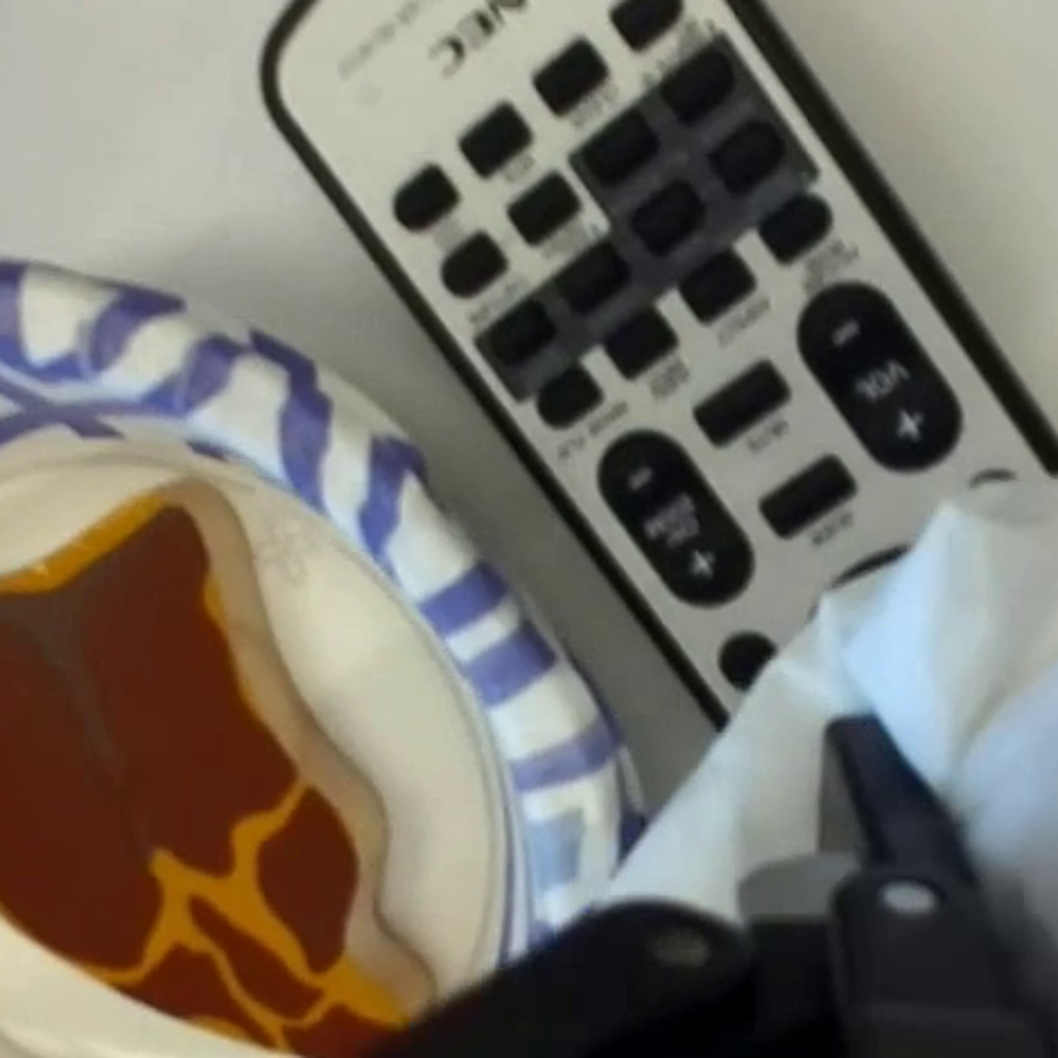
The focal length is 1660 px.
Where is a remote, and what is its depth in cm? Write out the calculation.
Position in the image: (564, 129)
Edge pixels: (458, 368), (828, 109)
Size in the image = sqrt((828 - 458)^2 + (368 - 109)^2) = 452 px
Actual size: about 5.0 cm
Depth = focal length * actual size / size in the image = 1660 * 5.0 / 452 = 18.4 cm
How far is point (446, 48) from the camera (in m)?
0.180
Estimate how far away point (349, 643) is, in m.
0.218
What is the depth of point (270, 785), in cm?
21.7
